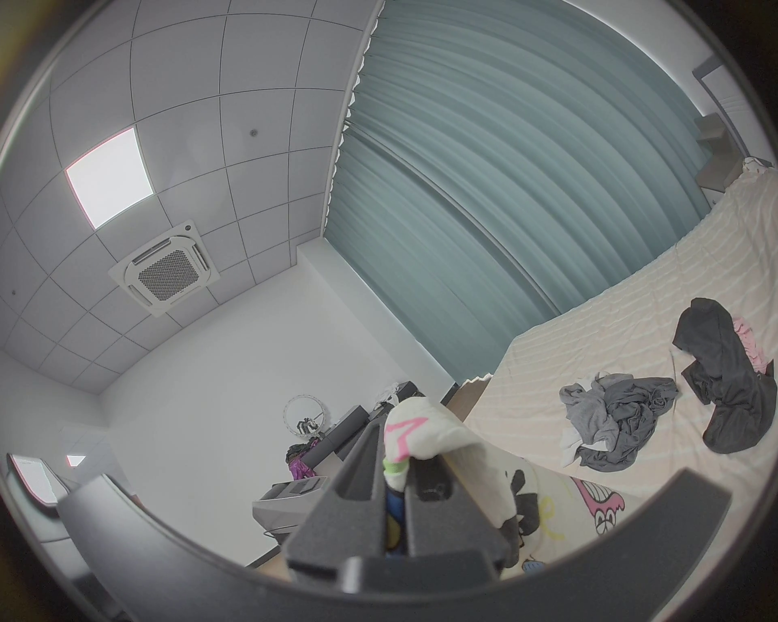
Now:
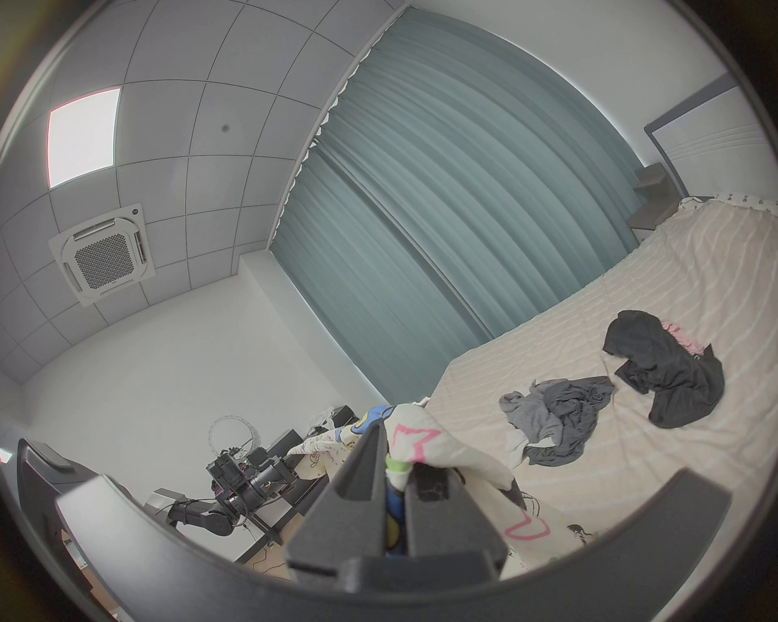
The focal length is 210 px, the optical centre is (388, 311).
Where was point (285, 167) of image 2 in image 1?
[323, 155]
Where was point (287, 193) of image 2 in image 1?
[330, 180]
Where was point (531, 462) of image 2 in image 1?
[582, 463]
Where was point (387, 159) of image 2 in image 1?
[426, 129]
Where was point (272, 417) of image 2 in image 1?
[340, 394]
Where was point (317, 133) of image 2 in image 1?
[347, 115]
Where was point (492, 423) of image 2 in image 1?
[551, 414]
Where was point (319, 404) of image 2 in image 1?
[384, 380]
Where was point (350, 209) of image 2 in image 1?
[396, 187]
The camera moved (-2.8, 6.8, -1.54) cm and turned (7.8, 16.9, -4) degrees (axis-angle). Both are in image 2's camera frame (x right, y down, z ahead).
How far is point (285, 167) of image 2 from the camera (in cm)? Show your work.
Match in image 1: (323, 155)
Lens distortion: too large to triangulate
Estimated depth: about 183.9 cm
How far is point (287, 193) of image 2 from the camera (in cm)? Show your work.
Match in image 1: (330, 180)
Lens distortion: too large to triangulate
Estimated depth: about 216.2 cm
